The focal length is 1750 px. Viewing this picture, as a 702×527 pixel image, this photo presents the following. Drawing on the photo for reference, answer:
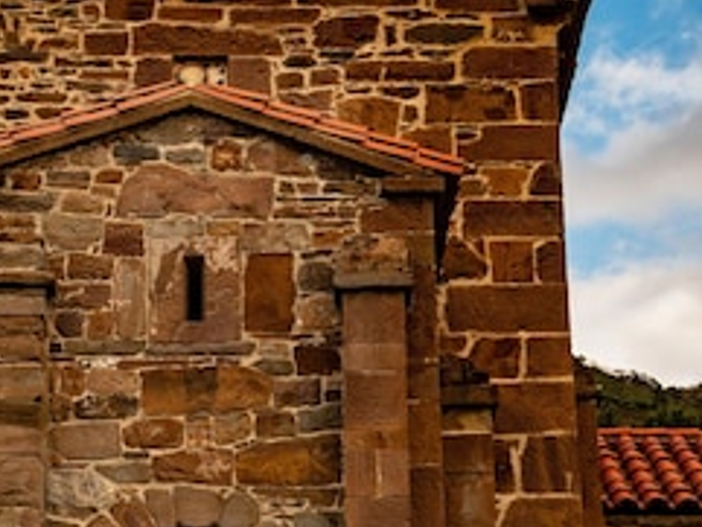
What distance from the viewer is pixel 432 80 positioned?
692 inches

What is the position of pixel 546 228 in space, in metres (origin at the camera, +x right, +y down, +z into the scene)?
(1.89, -0.34, 17.07)

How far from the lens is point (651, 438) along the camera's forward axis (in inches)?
870

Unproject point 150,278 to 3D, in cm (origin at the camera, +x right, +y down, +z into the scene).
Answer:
(-163, 12, 1406)

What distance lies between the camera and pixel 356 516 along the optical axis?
43.6ft

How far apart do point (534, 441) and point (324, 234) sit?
11.0 feet

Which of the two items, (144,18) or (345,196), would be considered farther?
(144,18)

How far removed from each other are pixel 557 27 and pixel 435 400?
17.5 ft

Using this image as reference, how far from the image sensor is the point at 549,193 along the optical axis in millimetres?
17193

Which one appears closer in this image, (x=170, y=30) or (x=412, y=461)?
(x=412, y=461)

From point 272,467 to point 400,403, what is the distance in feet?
3.68

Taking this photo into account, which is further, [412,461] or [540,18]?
[540,18]

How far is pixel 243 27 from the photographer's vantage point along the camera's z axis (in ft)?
57.9

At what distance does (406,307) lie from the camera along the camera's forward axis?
13.9 meters

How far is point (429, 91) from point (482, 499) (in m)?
4.79

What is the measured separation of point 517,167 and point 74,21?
15.3 ft

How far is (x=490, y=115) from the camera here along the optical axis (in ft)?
57.3

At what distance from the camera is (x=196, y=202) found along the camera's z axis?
14.2 meters

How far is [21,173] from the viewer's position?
47.0ft

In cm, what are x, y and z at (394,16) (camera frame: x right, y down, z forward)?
(44, -249, 1770)

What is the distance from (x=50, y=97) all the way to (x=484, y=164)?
4363 mm
